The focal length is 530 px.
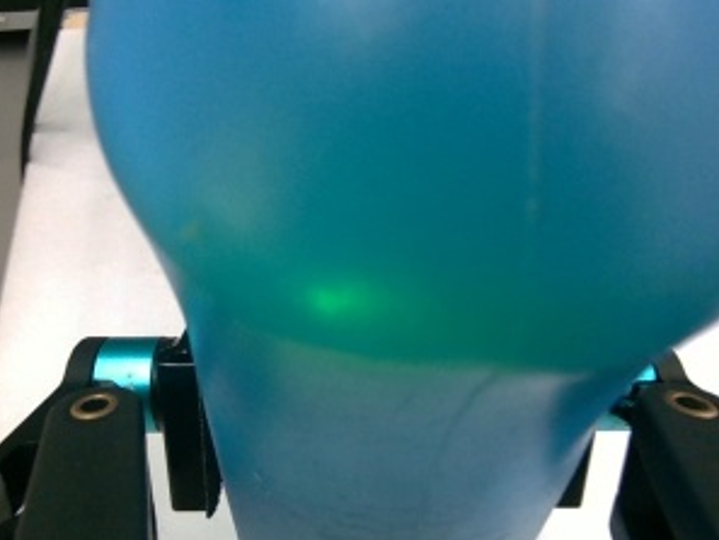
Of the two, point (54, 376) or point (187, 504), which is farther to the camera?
point (54, 376)

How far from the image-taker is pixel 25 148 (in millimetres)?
371

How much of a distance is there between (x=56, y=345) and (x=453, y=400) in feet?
0.87

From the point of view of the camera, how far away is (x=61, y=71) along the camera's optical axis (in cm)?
44.6

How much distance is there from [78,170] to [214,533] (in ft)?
0.90

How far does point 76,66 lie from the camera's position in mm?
453

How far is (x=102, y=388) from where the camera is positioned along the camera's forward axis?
0.07 metres

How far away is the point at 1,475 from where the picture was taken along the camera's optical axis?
0.06m

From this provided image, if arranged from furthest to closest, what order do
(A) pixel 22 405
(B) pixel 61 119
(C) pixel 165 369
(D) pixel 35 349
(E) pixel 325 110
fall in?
(B) pixel 61 119 > (D) pixel 35 349 > (A) pixel 22 405 > (C) pixel 165 369 > (E) pixel 325 110

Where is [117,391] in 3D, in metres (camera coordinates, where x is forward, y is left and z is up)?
(0.068, 0.033, -0.016)

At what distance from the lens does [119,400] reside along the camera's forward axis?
66mm

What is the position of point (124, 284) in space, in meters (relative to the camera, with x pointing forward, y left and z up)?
(0.292, 0.136, -0.008)

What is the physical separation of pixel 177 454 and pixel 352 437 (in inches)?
1.49

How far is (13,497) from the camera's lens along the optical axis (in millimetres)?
65

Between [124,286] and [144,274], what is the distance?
1.3 centimetres

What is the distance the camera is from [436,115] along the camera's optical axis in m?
0.05

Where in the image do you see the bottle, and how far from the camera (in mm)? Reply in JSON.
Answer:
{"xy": [444, 207], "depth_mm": 51}

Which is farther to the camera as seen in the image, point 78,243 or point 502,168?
point 78,243
